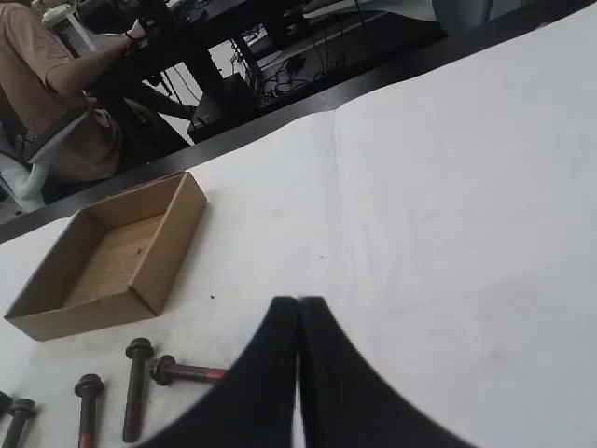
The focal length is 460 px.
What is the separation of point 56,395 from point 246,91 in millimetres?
1963

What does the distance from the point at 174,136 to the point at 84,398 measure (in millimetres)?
1837

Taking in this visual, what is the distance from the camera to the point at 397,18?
8.367ft

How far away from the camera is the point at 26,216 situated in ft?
2.285

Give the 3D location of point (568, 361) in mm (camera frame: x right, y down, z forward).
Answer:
(130, 76, 223)

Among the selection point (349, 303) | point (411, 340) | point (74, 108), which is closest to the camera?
point (411, 340)

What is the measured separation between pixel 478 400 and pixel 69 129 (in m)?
1.573

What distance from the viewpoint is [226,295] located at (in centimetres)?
36.7

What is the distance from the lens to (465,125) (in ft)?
1.311

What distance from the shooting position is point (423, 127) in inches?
16.65

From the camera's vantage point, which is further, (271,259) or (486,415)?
(271,259)

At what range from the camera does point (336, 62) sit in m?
2.483

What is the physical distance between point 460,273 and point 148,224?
346mm

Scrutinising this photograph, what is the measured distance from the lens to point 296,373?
0.337 feet

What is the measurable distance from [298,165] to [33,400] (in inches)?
12.08

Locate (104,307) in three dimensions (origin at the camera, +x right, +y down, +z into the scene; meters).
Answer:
(-0.164, 0.087, 0.389)

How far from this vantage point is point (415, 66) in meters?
0.519

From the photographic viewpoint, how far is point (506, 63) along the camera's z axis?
1.453 feet

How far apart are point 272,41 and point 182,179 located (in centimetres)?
302.9

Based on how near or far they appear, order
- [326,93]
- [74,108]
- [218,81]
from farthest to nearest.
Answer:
1. [218,81]
2. [74,108]
3. [326,93]

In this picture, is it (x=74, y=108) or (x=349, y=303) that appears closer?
(x=349, y=303)

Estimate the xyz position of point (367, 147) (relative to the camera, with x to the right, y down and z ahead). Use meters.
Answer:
(0.065, -0.054, 0.438)
